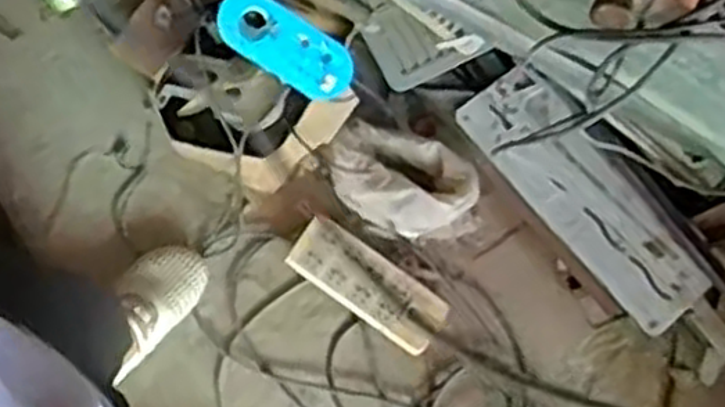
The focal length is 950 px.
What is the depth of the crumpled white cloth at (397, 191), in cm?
138.4
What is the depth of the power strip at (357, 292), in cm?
135.6
